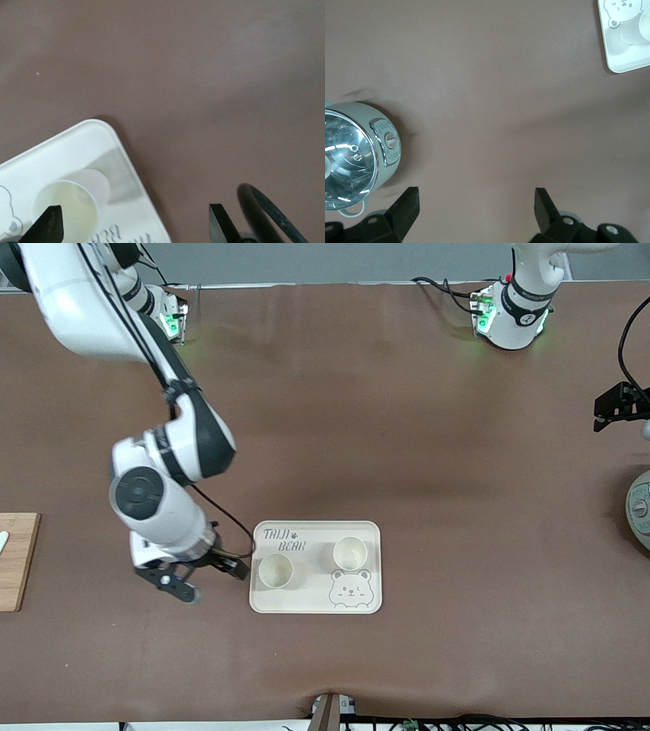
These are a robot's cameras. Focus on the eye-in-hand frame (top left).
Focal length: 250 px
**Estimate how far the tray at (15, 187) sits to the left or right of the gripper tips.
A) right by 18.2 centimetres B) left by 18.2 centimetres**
B

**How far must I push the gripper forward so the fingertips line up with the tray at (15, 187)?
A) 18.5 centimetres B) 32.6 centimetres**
A

